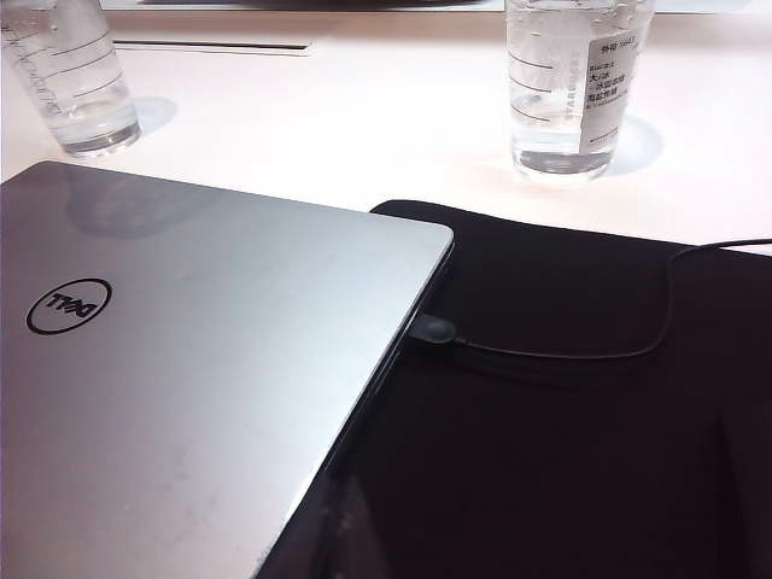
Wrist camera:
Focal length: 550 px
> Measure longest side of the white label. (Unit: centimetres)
7.1 cm
